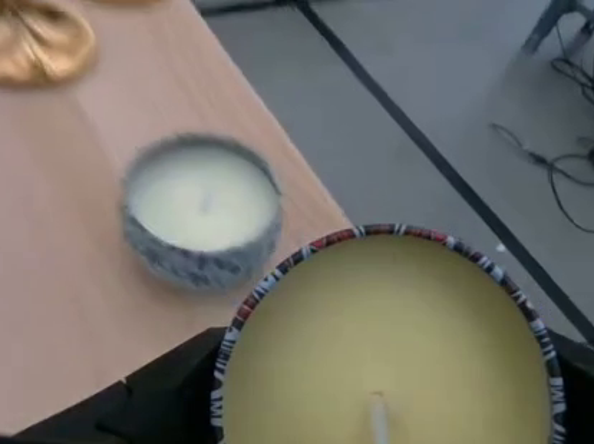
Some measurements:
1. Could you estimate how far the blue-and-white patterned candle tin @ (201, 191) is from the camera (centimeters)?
about 18.4 centimeters
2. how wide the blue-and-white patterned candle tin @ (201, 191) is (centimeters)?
about 5.8 centimeters
